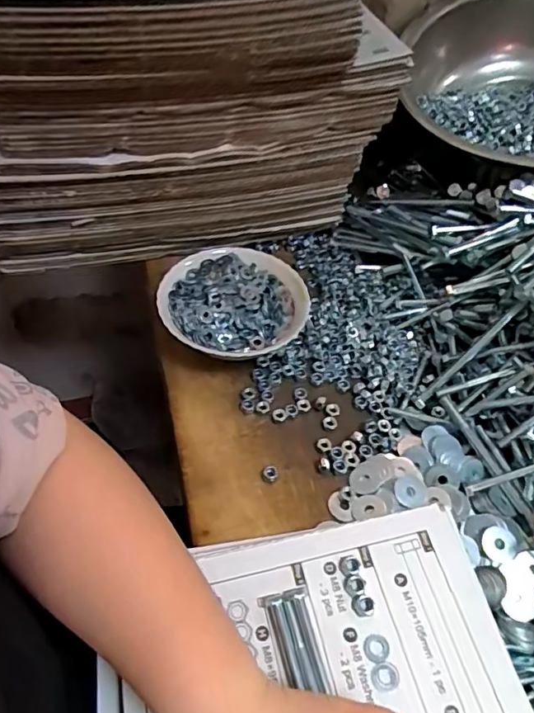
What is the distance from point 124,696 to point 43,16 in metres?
0.471

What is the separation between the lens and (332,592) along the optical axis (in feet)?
1.185

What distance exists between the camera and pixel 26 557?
27.6 cm

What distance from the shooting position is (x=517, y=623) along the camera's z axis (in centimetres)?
38.1

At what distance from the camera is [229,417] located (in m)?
0.491

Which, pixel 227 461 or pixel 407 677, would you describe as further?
pixel 227 461

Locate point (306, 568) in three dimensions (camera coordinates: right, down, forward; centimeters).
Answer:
(2.7, 14.8, 36.9)

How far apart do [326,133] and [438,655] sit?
1.594 ft

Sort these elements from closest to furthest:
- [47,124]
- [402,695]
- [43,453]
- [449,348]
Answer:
[43,453], [402,695], [47,124], [449,348]

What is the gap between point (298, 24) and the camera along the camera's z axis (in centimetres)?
46.1

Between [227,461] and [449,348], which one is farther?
[449,348]

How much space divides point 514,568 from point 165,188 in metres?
0.473

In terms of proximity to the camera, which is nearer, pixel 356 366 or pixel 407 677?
pixel 407 677

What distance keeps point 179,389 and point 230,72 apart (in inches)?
11.54

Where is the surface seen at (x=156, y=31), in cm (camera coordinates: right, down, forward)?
(-9.1, -26.7, 43.1)

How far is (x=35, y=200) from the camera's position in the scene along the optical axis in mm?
522

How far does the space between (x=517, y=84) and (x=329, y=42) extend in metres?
0.432

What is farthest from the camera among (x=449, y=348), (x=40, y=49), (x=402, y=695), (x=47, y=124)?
(x=449, y=348)

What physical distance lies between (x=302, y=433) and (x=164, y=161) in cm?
30.3

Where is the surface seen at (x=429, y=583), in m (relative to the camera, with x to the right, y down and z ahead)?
(0.114, 0.159, 0.369)

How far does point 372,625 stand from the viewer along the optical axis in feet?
1.149

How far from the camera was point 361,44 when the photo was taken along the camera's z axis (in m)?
0.509

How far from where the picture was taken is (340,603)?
0.357 metres
